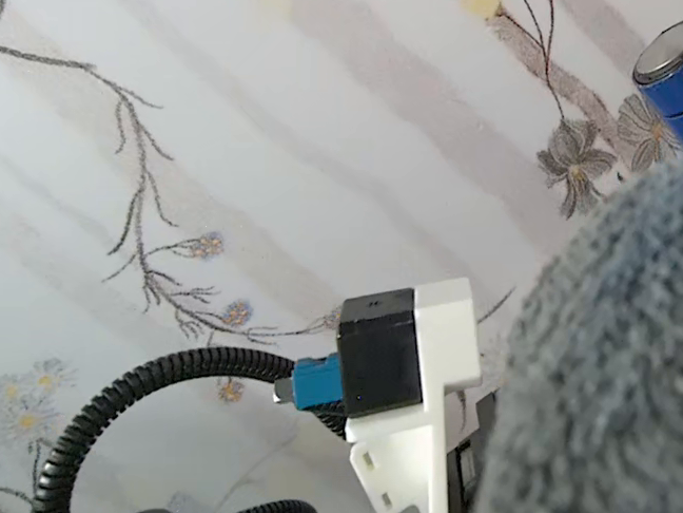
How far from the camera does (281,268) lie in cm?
73.1

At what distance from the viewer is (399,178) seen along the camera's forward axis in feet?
2.369

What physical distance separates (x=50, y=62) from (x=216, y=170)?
0.466 feet

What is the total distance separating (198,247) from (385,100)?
0.647 feet

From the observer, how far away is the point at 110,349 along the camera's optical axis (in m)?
0.731

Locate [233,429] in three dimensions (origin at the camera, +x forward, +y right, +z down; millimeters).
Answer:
(763, -82, 139)

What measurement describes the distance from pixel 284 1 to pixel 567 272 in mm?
651

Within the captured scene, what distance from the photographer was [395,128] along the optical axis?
27.95 inches

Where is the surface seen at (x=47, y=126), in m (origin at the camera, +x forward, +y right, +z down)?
(0.680, -0.216, -0.104)

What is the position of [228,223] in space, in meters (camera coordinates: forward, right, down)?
(0.715, -0.090, -0.032)

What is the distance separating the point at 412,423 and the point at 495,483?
194 mm

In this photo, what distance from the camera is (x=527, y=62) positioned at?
706 millimetres

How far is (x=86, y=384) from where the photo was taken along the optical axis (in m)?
0.736

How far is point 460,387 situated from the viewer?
24.8cm

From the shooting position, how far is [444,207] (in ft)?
2.411

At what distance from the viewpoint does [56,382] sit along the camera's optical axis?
2.403 feet

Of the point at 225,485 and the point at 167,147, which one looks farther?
the point at 225,485

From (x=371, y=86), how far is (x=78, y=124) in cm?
22.9

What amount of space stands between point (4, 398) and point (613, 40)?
607 millimetres
